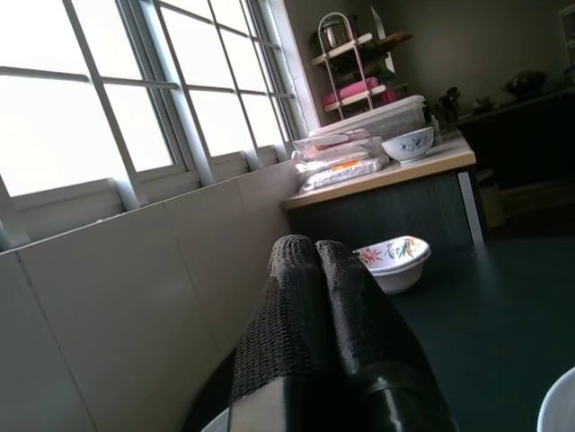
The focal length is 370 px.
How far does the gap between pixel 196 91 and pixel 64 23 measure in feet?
1.000

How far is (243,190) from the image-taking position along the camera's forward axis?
709 mm

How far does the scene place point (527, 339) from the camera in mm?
375

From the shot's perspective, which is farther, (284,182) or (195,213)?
(284,182)

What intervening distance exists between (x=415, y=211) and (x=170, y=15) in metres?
0.657

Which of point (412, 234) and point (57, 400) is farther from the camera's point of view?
point (412, 234)

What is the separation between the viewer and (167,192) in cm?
65.5

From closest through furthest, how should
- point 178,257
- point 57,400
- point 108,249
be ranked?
point 57,400, point 108,249, point 178,257

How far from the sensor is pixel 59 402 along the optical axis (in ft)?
1.085

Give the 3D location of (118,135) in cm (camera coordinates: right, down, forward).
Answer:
(-25.3, -11.8, 53.4)

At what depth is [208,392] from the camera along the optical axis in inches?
18.42

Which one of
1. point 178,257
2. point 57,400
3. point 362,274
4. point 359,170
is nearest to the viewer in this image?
point 362,274

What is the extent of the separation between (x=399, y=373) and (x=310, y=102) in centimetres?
127.0

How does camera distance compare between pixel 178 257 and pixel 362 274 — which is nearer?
pixel 362 274

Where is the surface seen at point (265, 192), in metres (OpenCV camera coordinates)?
(-0.053, -0.052, 0.791)

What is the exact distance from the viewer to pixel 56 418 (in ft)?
1.068

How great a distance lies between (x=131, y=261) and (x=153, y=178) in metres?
0.236

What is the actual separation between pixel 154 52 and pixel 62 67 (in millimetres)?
238

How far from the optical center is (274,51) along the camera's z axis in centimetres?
123.7

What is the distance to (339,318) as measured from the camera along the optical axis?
0.065 m

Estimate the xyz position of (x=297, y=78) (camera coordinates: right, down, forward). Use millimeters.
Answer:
(26, -473, 1256)

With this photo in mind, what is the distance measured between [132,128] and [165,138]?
0.075 m

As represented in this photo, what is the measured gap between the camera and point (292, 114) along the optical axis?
1274 millimetres
